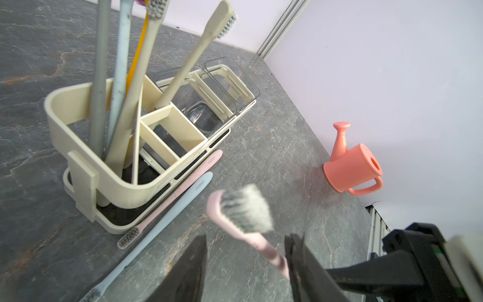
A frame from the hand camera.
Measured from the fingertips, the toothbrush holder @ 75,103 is 0.14 meters away.
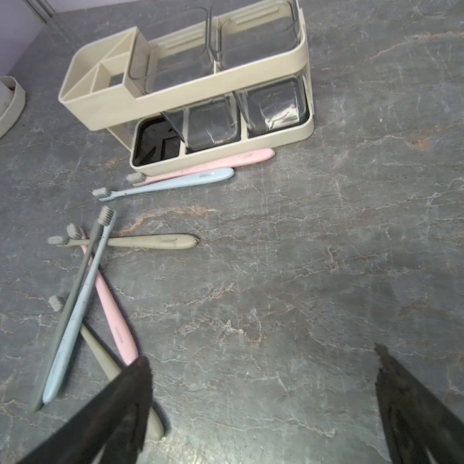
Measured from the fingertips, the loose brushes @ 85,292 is 0.26 meters away.
